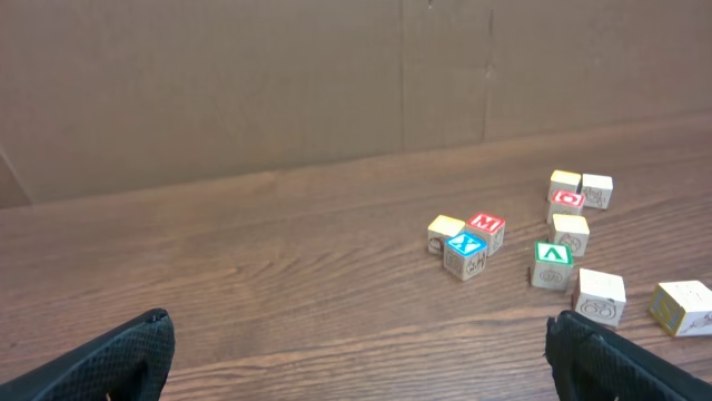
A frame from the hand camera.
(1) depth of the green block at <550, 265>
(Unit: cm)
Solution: 31
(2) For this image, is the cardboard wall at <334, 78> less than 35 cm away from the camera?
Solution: No.
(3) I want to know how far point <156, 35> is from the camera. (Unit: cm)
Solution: 51
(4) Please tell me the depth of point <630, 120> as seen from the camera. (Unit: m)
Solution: 0.66
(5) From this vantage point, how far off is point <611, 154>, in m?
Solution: 0.55
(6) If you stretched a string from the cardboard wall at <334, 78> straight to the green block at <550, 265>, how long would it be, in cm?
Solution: 41
